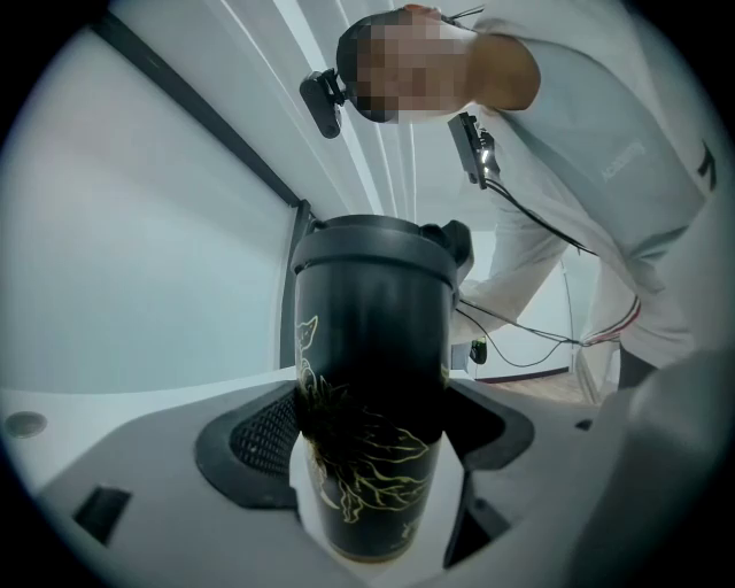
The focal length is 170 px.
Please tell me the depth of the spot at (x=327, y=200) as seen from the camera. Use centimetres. Looks like 118.4 centimetres.
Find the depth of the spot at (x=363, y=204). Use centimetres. Around 156.8 centimetres.
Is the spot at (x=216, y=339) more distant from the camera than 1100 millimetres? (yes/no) no
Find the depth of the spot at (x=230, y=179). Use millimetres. Estimated at 628 millimetres.
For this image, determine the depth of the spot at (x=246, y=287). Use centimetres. 77.2 centimetres from the camera.
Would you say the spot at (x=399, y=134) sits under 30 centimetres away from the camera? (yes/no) no
